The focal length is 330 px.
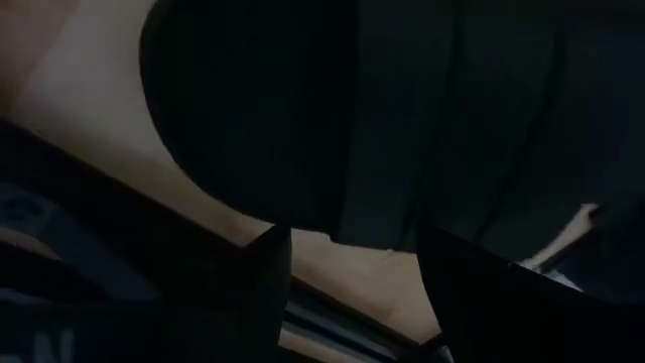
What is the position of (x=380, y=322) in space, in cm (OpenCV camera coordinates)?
(4.2, 10.2, 24.4)

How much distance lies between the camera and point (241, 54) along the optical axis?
112 mm

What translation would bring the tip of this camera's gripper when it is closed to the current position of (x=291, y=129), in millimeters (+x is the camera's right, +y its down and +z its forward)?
(-23, -41, 19)

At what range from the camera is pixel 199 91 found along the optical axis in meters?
0.12

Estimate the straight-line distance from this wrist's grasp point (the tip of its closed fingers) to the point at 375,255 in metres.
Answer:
0.10

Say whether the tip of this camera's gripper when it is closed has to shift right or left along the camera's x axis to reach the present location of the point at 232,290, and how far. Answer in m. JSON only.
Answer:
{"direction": "left", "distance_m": 0.028}

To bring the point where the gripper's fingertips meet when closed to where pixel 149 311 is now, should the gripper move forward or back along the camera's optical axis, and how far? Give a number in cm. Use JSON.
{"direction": "back", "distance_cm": 7.4}

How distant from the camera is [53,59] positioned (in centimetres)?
10.9

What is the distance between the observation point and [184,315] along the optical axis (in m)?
0.04

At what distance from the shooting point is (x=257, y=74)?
0.381 feet

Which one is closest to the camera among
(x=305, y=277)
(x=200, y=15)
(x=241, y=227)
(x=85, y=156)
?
(x=200, y=15)

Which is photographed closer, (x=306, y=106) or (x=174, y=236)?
(x=306, y=106)

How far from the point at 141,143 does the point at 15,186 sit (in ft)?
0.13

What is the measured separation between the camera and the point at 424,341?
0.878 feet

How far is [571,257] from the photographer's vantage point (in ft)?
0.73

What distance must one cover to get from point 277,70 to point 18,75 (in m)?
0.09

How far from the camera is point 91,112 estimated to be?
0.12m

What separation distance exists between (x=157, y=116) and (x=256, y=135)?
3.6cm

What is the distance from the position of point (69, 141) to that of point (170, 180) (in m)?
0.04

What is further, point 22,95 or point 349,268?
point 349,268

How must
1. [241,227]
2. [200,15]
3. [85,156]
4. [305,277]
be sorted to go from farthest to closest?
[305,277] > [241,227] > [85,156] > [200,15]

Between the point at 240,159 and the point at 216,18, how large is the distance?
0.05 m

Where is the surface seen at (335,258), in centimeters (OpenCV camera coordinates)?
(0.6, 4.4, 19.5)

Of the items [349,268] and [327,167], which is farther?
[349,268]

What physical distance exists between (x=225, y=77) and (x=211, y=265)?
0.09 meters

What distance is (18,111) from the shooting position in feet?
0.38

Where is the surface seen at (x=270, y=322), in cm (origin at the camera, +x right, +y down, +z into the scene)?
(-1.3, 3.4, 8.1)
